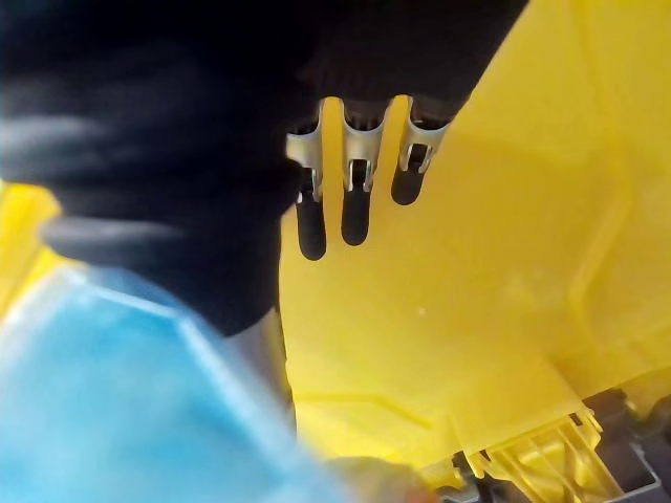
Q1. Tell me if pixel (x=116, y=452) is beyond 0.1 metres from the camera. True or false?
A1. false

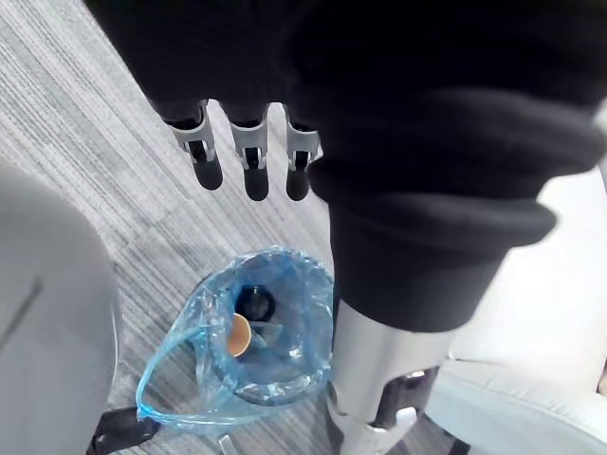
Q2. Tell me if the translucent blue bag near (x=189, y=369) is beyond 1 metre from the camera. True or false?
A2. false

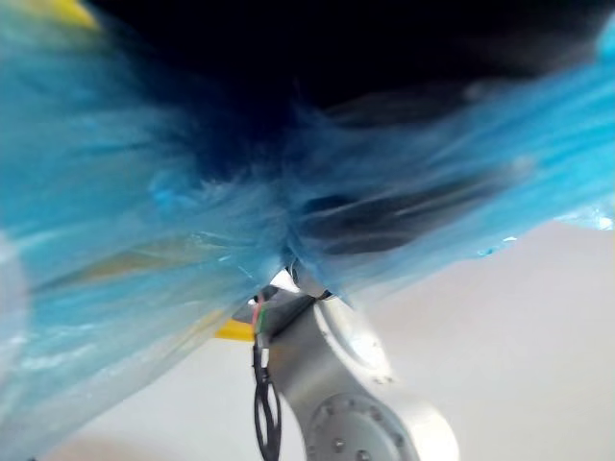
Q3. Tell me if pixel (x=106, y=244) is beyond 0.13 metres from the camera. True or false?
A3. false

